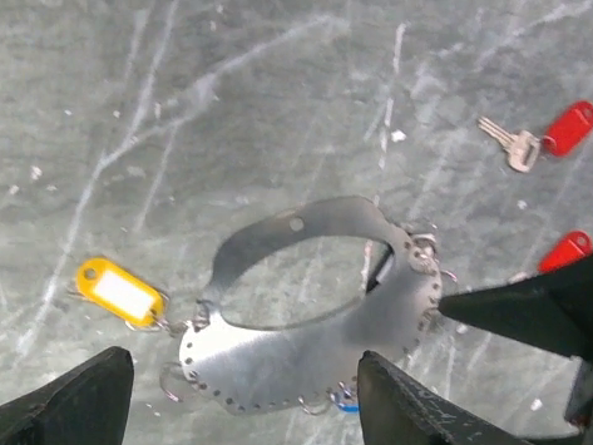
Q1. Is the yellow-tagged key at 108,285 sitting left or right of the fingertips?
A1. Hmm, left.

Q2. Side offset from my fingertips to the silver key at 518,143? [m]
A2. Just about 0.173m right.

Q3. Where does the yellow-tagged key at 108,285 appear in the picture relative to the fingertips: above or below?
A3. The yellow-tagged key at 108,285 appears above the fingertips in the picture.

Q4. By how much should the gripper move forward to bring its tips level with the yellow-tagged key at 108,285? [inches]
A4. That'd be 4.0in.

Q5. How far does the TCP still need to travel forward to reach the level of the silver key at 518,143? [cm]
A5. Around 22.5cm forward.

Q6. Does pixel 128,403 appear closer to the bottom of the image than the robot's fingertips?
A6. Yes.

